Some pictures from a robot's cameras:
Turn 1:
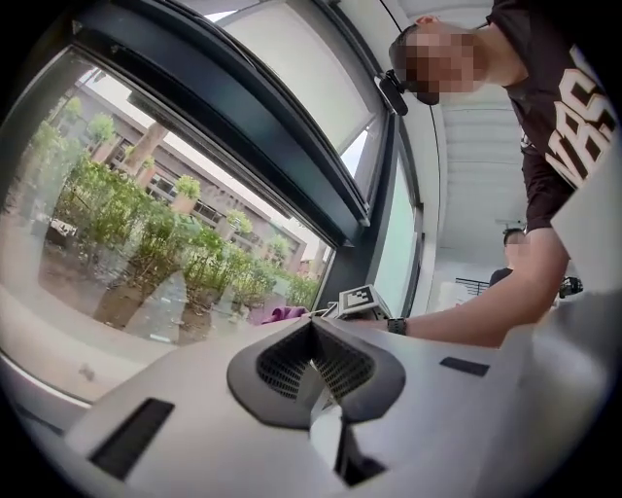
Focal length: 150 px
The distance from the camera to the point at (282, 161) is 204 mm.
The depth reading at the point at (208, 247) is 230 mm.
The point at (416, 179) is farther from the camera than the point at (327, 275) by 1309 mm.
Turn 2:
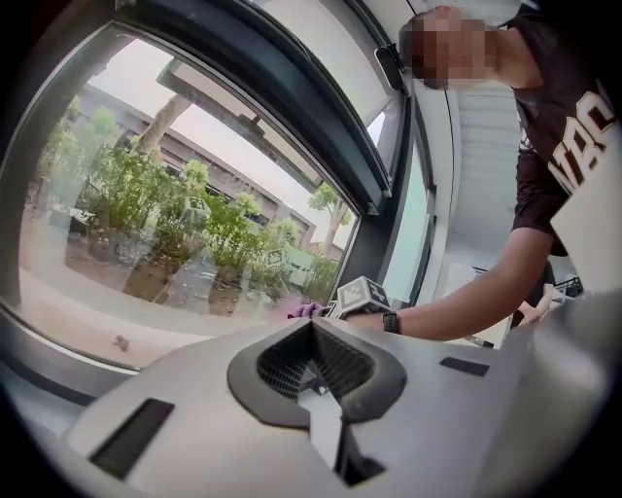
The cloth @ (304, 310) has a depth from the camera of 370 mm.
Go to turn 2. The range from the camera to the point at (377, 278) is 409 mm.
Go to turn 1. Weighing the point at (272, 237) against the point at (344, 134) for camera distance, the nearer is the point at (272, 237).
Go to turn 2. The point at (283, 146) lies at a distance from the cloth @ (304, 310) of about 397 mm.
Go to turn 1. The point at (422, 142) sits 1197 mm from the camera.
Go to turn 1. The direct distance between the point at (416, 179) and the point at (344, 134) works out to 1797 mm.
